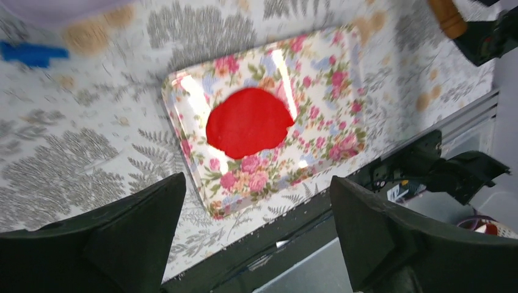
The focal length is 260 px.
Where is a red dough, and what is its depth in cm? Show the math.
Pixel: (250, 120)
Edges: (218, 149), (279, 100)
Apparent span = sqrt((279 - 218)^2 + (149 - 100)^2) = 78 px
True span ≈ 11.0 cm
Distance = focal length * true span / apparent span = 260 * 11.0 / 78 = 36.7 cm
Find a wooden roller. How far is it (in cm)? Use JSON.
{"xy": [452, 24], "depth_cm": 37.9}
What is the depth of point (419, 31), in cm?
45.9
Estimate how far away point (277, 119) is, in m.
0.383
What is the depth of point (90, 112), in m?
0.287
